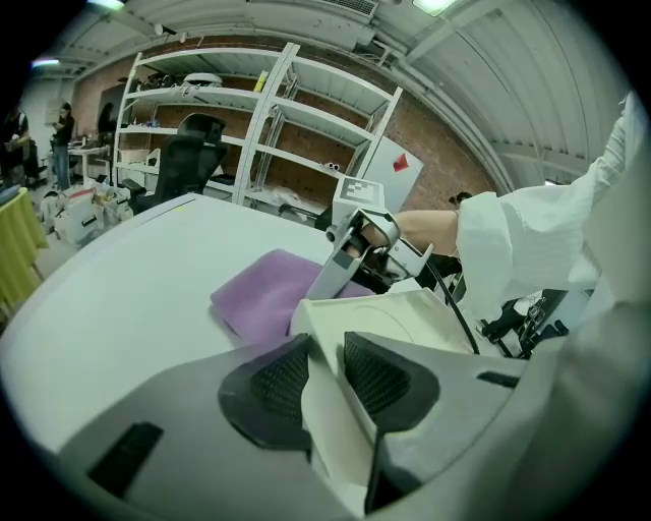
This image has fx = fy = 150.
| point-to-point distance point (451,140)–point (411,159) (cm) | 150 |
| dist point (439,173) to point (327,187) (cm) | 186 |
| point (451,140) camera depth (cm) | 166 |
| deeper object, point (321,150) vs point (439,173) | point (439,173) |
